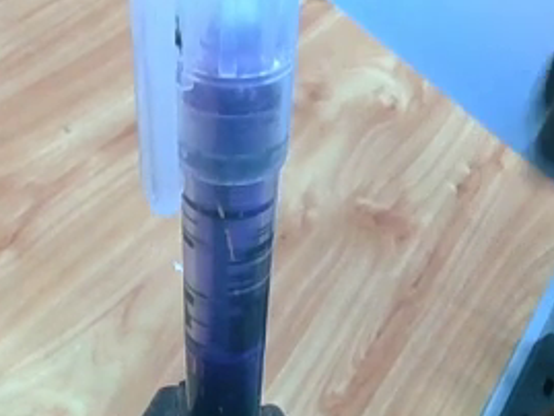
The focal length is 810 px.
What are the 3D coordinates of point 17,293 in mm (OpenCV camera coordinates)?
(-123, 40, 373)

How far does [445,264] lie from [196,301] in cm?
44.4

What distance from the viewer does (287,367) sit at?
414 mm

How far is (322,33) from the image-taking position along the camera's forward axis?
0.611 metres

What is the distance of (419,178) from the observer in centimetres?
55.8

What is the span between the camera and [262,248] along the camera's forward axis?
0.285 ft

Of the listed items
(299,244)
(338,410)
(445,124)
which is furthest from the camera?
(445,124)

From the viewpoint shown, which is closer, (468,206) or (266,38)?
(266,38)

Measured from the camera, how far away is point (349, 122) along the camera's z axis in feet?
1.841

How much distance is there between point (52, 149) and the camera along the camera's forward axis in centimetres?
43.6

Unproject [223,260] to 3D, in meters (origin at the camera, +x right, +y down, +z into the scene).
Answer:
(-0.006, 0.006, 0.086)

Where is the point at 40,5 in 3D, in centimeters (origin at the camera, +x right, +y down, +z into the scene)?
(-14.4, -12.2, 50.0)

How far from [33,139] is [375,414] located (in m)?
0.235

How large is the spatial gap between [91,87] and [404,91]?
9.56 inches

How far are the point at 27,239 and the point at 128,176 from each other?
0.246 ft

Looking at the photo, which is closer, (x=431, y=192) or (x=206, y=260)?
(x=206, y=260)

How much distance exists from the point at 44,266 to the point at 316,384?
0.151 meters

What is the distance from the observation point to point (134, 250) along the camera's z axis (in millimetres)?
419

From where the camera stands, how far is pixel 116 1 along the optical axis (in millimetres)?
534

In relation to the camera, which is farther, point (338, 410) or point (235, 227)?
point (338, 410)

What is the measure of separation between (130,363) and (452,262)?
9.24 inches

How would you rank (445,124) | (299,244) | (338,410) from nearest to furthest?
(338,410) < (299,244) < (445,124)

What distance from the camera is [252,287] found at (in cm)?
8.8
